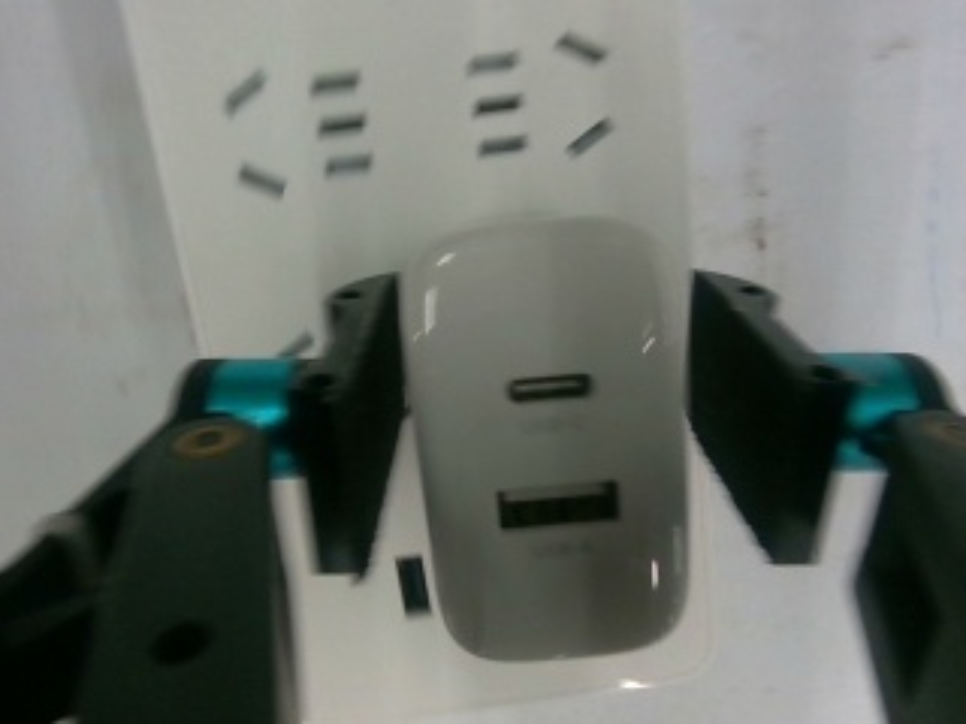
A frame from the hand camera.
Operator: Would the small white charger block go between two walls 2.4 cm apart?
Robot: no
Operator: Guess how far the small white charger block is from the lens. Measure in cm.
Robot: 8.5
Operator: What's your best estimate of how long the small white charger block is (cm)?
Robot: 6.0
